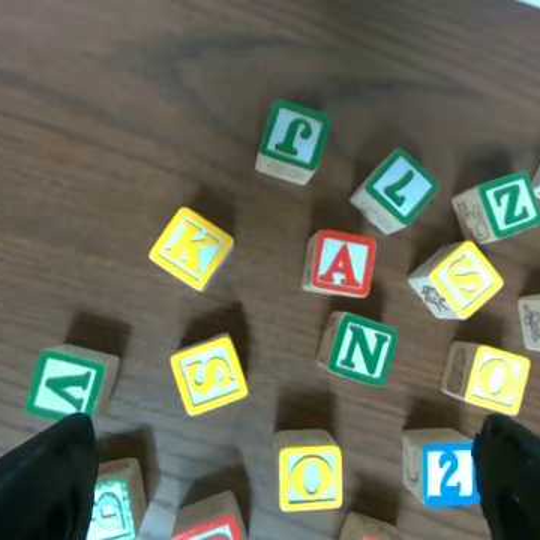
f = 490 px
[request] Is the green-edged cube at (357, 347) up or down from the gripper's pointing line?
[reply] down
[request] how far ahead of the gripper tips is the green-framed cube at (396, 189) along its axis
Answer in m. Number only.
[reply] 0.168
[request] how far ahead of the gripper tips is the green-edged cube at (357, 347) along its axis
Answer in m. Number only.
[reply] 0.126
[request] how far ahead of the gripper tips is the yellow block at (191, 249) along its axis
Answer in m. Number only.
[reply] 0.141
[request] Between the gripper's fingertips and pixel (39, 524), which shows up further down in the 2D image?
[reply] pixel (39, 524)
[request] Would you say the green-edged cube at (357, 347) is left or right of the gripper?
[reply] right
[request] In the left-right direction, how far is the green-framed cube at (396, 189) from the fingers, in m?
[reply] 0.058 to the right
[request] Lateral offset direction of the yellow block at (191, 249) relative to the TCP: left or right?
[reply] left
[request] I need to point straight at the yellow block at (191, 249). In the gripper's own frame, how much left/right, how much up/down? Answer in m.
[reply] 0.043 to the left, then 0.020 down
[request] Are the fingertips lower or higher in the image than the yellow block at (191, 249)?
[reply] lower
